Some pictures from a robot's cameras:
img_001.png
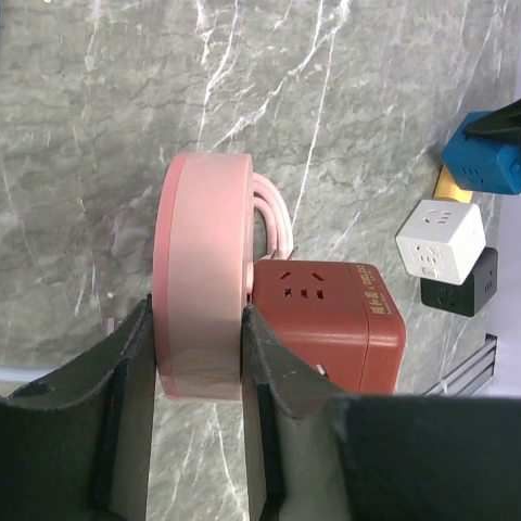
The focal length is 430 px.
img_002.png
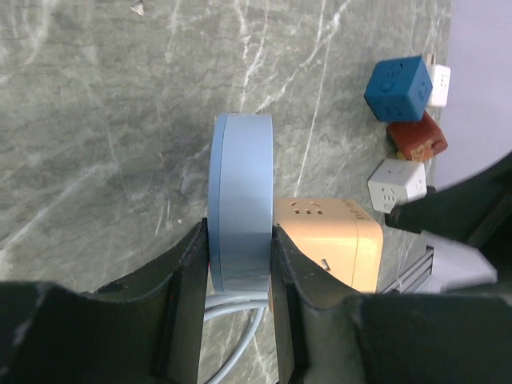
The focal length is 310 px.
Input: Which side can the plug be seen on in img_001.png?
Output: right
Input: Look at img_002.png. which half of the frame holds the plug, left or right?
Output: right
